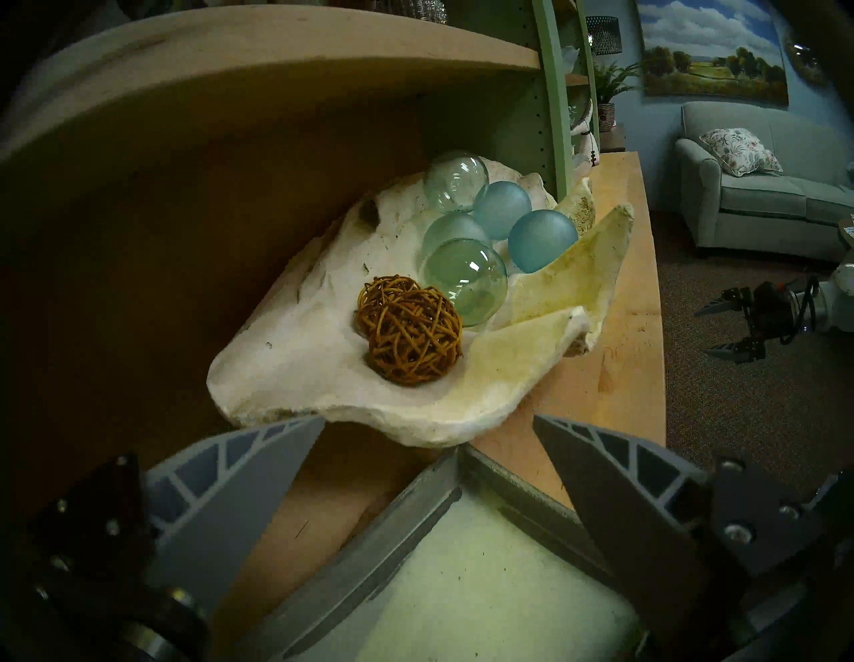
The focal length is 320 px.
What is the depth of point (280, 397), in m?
0.204
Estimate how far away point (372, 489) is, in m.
0.313
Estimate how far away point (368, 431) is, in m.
0.372
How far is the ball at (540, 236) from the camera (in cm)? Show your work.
Real span ≈ 8.4 cm
Edges: (511, 258), (566, 217)
Apparent span = sqrt((566 - 511)^2 + (258 - 217)^2) = 69 px
Distance = focal length * real span / apparent span = 320 * 8.4 / 69 = 39.0 cm
